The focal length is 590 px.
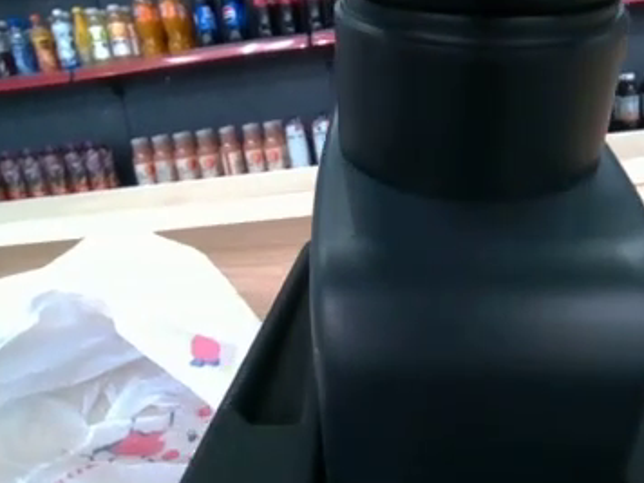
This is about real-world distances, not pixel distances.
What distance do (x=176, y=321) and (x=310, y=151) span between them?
1583 millimetres

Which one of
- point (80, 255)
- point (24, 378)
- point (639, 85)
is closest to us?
point (80, 255)

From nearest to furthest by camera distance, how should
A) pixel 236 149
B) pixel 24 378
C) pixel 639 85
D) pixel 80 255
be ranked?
1. pixel 80 255
2. pixel 24 378
3. pixel 639 85
4. pixel 236 149

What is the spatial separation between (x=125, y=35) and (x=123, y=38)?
1.3cm

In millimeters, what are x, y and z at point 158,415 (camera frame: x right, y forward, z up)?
(-138, 520, -150)

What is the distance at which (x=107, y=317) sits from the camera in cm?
47.1

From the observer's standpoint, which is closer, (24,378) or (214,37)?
(24,378)

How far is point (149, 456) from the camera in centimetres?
47.0

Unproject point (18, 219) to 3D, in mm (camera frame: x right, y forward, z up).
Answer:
(-271, 573, 18)

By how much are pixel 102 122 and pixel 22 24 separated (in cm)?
36.7

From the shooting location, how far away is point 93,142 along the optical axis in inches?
85.50

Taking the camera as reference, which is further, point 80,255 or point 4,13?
point 4,13

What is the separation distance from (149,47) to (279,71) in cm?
40.6

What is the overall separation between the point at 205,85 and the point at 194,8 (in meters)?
0.242

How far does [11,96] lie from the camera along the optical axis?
216.3 centimetres

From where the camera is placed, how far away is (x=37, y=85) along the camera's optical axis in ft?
6.567

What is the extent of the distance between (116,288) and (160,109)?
179.2cm

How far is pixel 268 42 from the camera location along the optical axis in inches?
74.08

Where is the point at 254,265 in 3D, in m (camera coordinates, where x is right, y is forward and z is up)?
(-0.067, 0.616, -0.025)

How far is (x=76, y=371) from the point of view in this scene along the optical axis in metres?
0.548

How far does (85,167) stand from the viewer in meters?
2.008

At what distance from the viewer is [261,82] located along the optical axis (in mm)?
2032

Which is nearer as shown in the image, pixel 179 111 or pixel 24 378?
pixel 24 378
